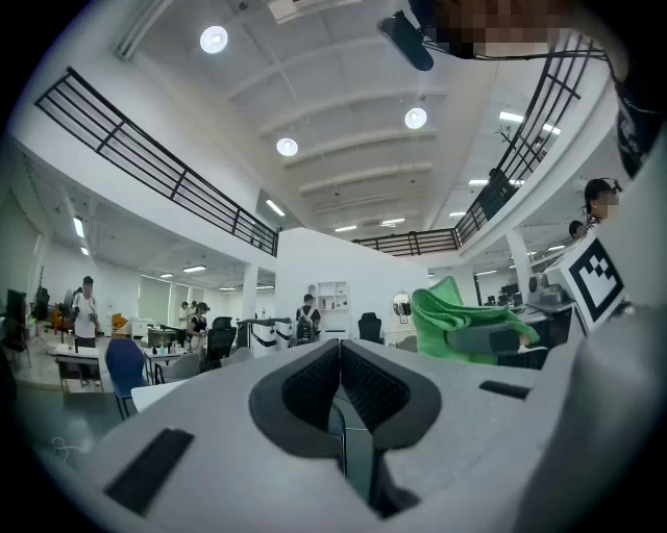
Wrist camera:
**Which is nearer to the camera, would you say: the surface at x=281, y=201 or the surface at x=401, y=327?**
Looks like the surface at x=401, y=327.

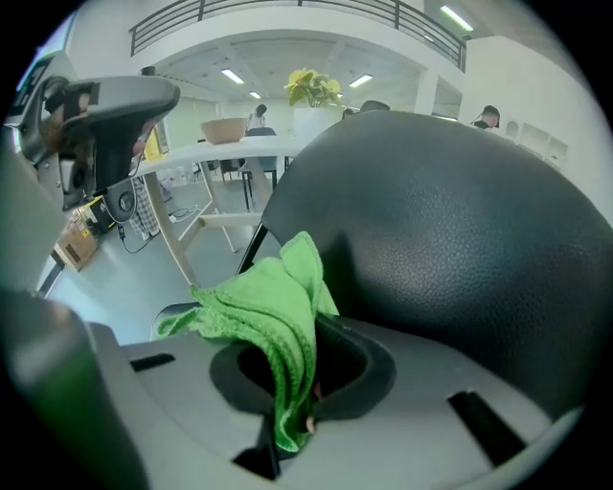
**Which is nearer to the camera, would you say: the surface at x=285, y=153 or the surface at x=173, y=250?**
Looks like the surface at x=285, y=153.

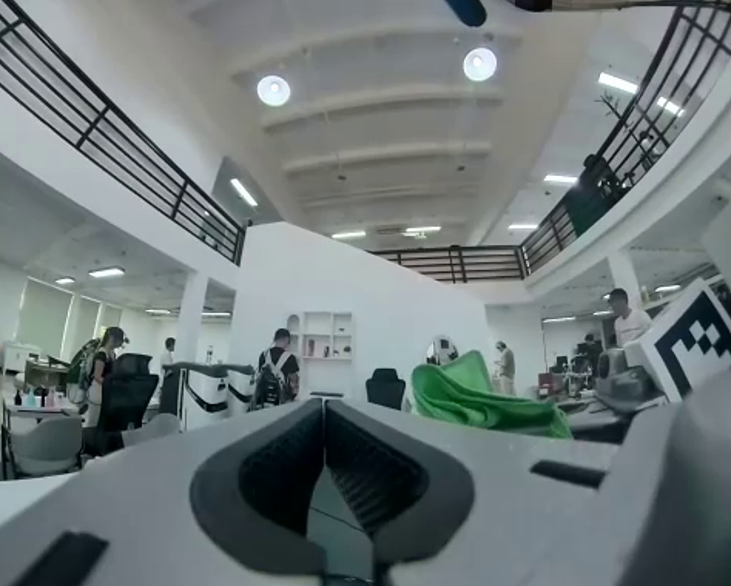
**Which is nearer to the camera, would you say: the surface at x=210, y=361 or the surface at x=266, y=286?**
Looks like the surface at x=210, y=361.

